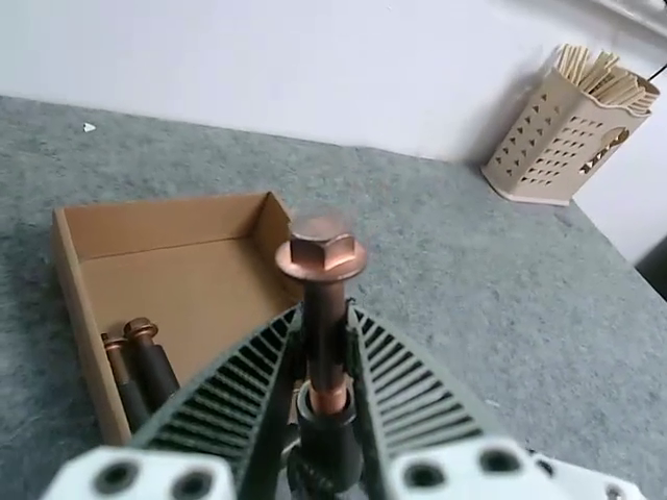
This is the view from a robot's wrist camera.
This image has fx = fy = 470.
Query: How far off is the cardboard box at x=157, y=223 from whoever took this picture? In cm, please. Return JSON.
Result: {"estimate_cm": 32.4}
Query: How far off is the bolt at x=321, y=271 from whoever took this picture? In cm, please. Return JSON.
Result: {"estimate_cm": 10.8}
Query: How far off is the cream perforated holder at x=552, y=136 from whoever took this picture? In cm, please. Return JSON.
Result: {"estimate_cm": 57.6}
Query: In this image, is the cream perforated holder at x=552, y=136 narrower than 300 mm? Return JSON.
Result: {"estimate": true}
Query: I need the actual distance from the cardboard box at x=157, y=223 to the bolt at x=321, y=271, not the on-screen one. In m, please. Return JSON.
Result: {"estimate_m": 0.246}
